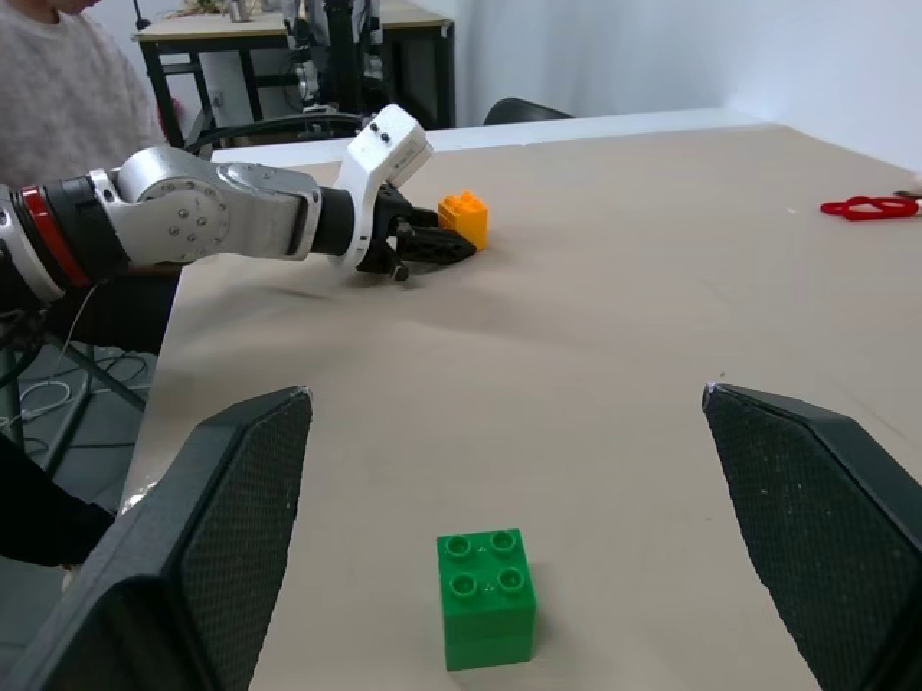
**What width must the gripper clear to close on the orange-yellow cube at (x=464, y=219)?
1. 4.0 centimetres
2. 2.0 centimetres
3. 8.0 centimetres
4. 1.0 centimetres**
1

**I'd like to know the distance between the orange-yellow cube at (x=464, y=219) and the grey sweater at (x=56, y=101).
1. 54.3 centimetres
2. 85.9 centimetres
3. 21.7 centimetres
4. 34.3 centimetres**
2

